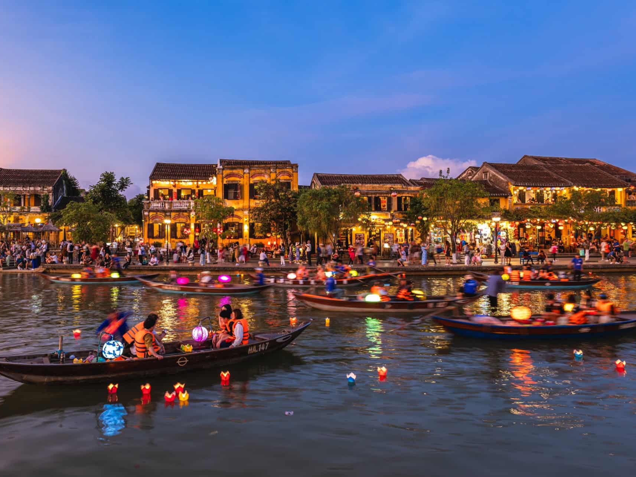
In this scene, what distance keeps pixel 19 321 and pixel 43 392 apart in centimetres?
926

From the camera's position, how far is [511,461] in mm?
7330

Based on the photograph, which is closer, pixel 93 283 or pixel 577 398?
pixel 577 398

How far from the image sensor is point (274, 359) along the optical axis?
41.5 feet

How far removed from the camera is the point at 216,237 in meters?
43.0

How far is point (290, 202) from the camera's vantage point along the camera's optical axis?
139ft

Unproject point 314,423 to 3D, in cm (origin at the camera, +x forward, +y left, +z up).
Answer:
(870, 7, -332)

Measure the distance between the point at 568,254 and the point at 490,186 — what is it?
1074cm

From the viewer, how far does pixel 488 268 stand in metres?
32.4

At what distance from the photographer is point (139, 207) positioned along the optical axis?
66.9 m

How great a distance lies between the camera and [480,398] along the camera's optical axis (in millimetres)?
9871

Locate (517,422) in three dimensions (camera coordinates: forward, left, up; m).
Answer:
(8.69, -3.56, -3.29)

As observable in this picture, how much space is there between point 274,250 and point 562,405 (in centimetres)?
3529

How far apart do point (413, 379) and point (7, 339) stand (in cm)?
1234

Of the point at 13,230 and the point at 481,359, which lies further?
the point at 13,230

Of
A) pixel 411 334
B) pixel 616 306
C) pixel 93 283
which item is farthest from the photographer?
pixel 93 283

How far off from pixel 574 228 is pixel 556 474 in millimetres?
41993

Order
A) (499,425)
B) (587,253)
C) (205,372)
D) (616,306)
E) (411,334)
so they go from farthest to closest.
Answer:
(587,253), (616,306), (411,334), (205,372), (499,425)

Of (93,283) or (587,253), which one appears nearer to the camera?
(93,283)

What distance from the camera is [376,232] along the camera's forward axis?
1835 inches

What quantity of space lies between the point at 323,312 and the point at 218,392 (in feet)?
31.4

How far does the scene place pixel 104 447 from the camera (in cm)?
778

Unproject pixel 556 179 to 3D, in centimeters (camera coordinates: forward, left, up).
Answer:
(4922, -2401, 591)
